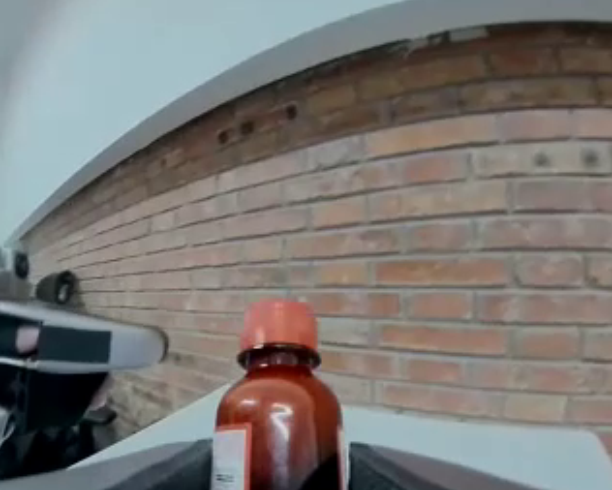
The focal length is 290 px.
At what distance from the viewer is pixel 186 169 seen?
777mm

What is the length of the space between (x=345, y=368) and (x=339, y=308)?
0.125m

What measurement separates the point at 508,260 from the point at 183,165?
2.607ft

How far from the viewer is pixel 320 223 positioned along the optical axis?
59.2 centimetres

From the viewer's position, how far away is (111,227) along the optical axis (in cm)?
98.5

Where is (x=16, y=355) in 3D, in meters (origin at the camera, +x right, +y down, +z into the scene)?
(-0.158, 0.053, 0.109)

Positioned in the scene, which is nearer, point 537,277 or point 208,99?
point 537,277

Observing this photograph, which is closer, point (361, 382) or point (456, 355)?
point (456, 355)

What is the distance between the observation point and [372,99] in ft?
1.793

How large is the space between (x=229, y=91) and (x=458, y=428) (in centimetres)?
80.9

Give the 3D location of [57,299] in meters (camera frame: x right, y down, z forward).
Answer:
(-1.188, 0.214, 1.106)

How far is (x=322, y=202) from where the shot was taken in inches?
23.29

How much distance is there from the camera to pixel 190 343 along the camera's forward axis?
76.9cm

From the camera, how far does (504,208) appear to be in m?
0.444

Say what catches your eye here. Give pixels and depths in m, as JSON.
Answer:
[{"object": "small brown bottle", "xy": [281, 473], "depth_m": 0.076}]

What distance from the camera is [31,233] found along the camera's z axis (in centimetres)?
157.3

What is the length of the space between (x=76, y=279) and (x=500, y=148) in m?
1.624

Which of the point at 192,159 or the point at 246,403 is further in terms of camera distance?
the point at 192,159
